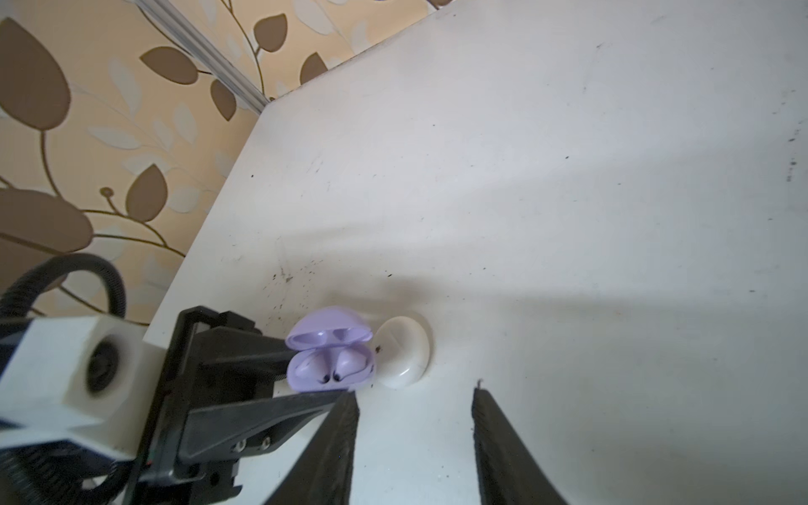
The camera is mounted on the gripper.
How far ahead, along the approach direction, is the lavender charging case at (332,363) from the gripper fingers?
about 2.2 inches
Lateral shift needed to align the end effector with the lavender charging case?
left 1.8 inches
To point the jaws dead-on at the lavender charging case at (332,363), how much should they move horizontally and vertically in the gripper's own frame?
left 1.8 inches, down 1.7 inches
